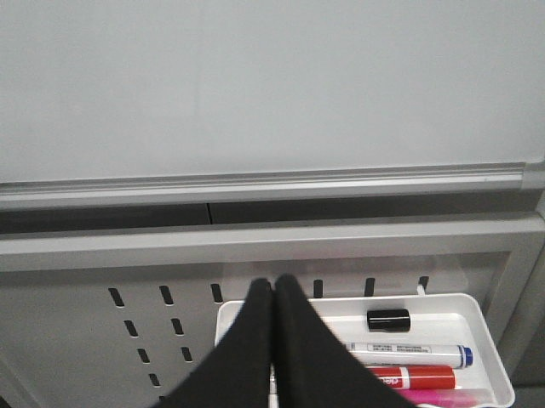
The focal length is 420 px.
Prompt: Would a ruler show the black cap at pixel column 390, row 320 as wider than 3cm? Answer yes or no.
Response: no

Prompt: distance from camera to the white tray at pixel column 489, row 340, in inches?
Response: 11.5in

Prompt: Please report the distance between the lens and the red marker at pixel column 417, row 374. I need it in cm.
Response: 28.5cm

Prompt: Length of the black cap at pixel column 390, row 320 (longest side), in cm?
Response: 3.1cm

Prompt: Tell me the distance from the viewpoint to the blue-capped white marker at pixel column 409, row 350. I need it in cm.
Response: 29.8cm

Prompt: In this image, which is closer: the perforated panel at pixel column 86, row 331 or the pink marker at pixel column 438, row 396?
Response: the pink marker

